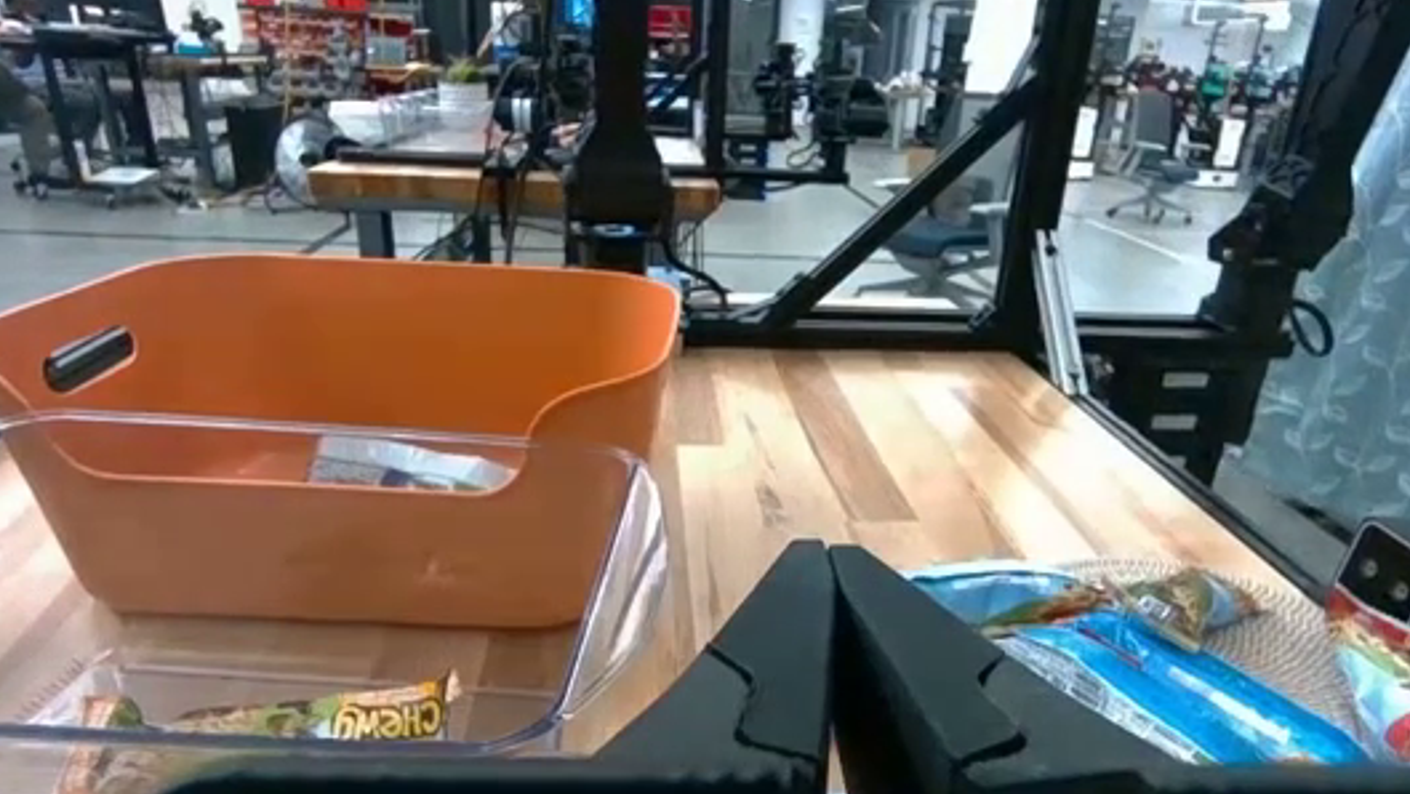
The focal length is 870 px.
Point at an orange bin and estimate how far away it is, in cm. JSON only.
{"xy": [502, 353], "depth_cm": 51.0}
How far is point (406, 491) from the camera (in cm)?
34.6
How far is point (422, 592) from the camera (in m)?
0.373
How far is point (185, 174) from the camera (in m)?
3.946
